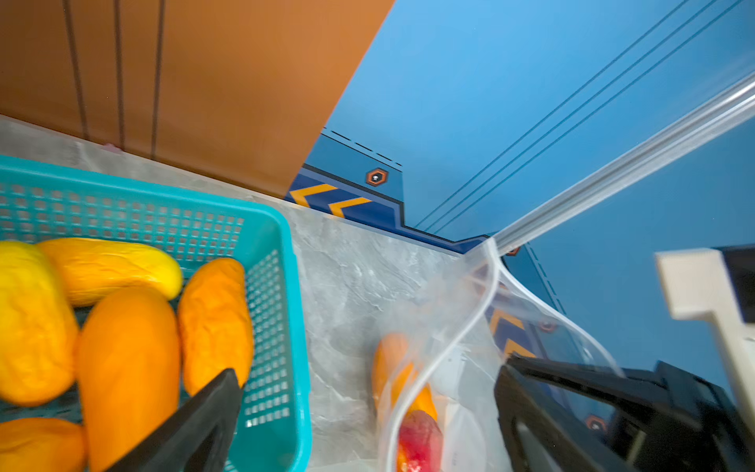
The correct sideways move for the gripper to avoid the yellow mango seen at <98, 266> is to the right.
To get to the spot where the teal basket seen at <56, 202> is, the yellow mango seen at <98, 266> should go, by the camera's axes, 1.0 inches to the left, 2.1 inches up and 0.5 inches back.
